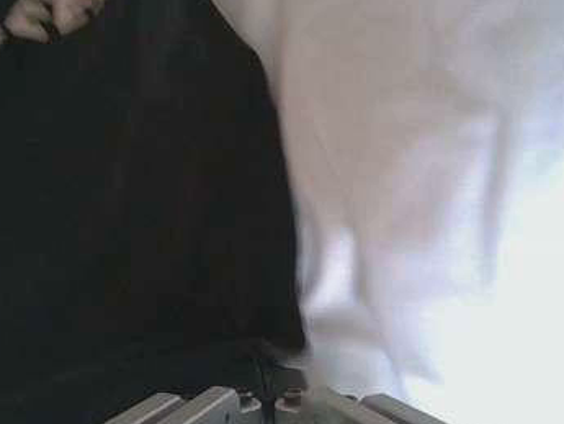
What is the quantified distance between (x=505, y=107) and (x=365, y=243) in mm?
79

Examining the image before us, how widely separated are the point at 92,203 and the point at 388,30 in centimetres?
19.0

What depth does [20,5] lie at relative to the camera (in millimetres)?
596

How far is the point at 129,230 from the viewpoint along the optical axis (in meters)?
0.346

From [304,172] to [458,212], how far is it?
84 millimetres

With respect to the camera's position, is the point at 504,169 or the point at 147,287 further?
the point at 147,287

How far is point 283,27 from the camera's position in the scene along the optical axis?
0.365 meters

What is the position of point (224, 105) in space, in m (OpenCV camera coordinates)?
(-0.033, -0.060, 0.362)

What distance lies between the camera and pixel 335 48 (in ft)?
1.089

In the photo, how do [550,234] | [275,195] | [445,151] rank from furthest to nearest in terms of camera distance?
[275,195]
[445,151]
[550,234]

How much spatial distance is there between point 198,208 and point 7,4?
16.48 inches

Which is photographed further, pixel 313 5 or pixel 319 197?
pixel 313 5

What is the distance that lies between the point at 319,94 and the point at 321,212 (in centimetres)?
6.5

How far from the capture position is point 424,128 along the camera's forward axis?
0.934ft

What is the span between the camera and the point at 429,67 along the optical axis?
294 mm

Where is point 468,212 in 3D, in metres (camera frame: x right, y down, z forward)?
(0.073, 0.000, 0.261)

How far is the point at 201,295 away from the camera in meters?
0.312

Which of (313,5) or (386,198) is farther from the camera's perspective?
(313,5)

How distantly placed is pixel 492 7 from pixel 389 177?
85 millimetres

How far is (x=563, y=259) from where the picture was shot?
0.240 meters

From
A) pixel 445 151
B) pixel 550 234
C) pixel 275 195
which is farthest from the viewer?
pixel 275 195

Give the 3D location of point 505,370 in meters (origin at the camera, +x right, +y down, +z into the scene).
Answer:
(0.082, 0.059, 0.242)

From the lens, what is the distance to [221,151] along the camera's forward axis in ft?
1.142
